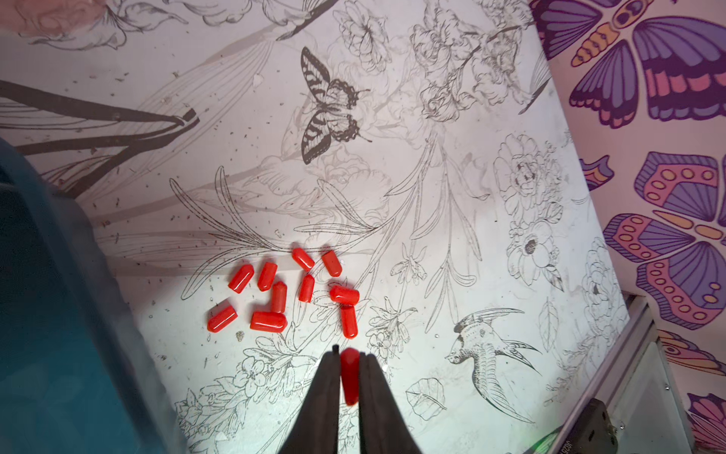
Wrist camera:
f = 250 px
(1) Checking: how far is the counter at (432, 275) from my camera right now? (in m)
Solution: 0.242 m.
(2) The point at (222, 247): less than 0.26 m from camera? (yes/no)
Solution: Yes.
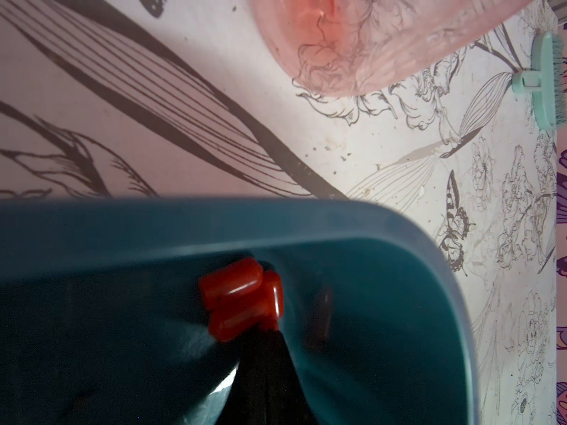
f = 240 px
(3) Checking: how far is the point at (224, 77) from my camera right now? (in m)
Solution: 0.086 m.
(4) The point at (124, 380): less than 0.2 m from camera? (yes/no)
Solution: Yes.
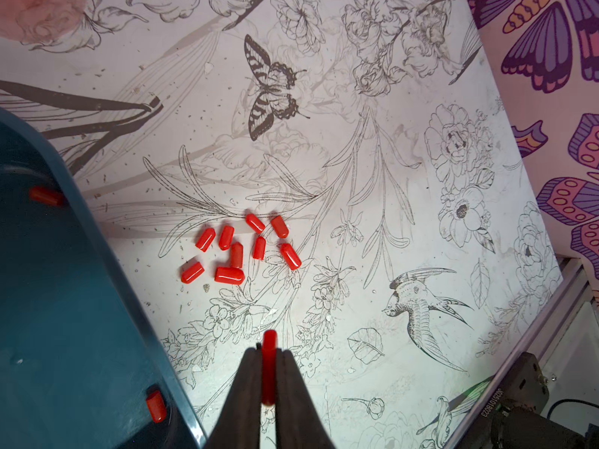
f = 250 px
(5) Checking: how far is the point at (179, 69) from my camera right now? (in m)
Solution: 0.189 m.
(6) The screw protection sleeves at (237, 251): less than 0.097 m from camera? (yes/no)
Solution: No.
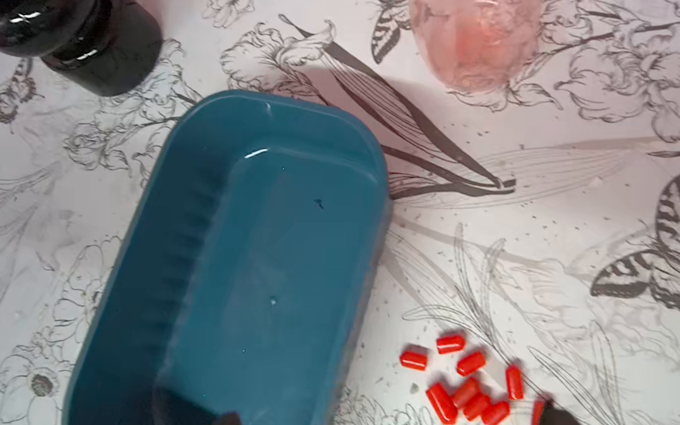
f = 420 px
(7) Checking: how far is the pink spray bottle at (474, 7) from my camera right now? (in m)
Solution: 0.234 m.
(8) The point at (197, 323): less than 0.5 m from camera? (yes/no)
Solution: Yes.
